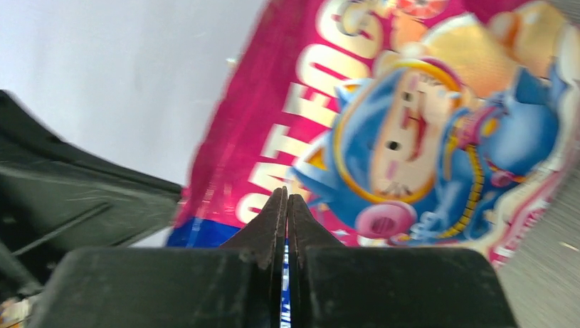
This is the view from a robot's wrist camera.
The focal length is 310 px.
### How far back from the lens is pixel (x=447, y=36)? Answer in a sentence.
Measured from the camera, pixel (x=447, y=36) is 139 millimeters away.

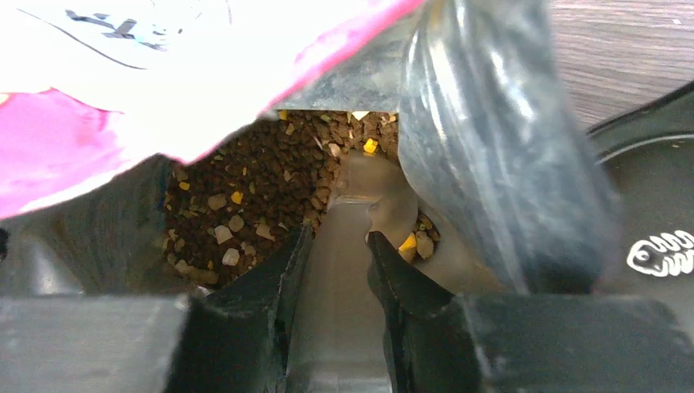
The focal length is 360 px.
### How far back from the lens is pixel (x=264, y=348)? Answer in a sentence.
Measured from the camera, pixel (x=264, y=348) is 65 millimeters away.

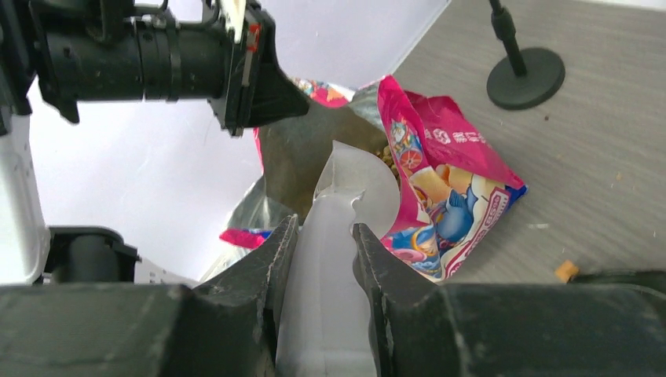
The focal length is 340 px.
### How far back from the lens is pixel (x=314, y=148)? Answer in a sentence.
Measured from the camera, pixel (x=314, y=148) is 341 millimeters away.

